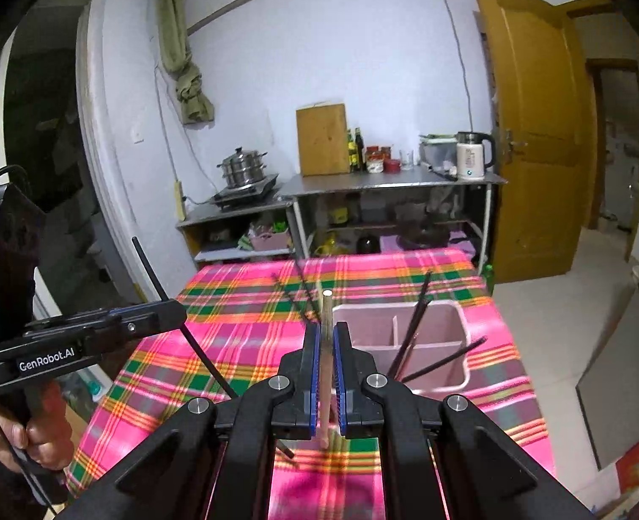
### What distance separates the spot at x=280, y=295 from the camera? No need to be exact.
Its depth is about 57cm.

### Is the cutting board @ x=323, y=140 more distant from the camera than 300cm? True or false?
false

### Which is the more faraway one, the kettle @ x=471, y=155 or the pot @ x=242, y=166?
The pot lies farther out.

